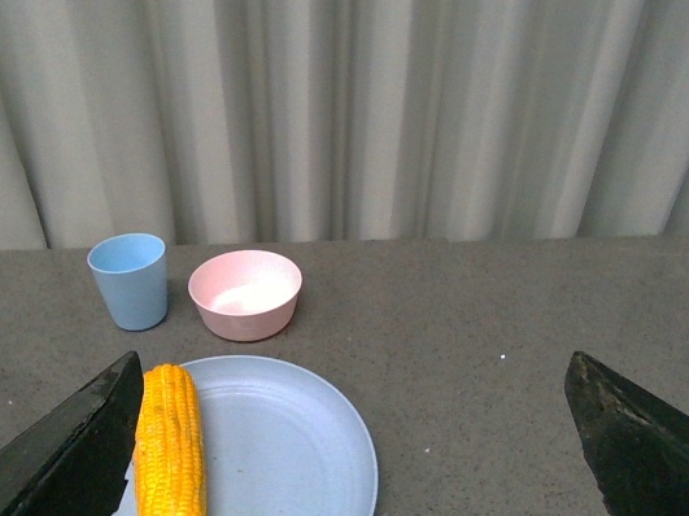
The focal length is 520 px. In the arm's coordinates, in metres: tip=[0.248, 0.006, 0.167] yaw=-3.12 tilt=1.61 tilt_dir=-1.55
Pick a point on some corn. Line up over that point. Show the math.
Corn: at (171, 455)
Where the gripper would land: below the picture
Error right in the picture ≈ -0.103 m
Error up in the picture ≈ 0.167 m
Picture right, in the arm's axes = (cos(yaw), sin(yaw)) = (cos(-3.12), sin(-3.12)) = (-1.000, -0.022)
Picture up, in the arm's axes = (-sin(yaw), cos(yaw)) = (0.022, -1.000)
Move = error right × picture right + error up × picture up = -0.103 × (-1.000, -0.022) + 0.167 × (0.022, -1.000) = (0.107, -0.165) m
New position = tip + move = (0.248, 0.006) + (0.107, -0.165) = (0.355, -0.159) m
Length of the move = √(0.107² + (-0.165)²) = 0.197 m
Lined up before the move (within 0.02 m)? 0.197 ≥ 0.02, so no
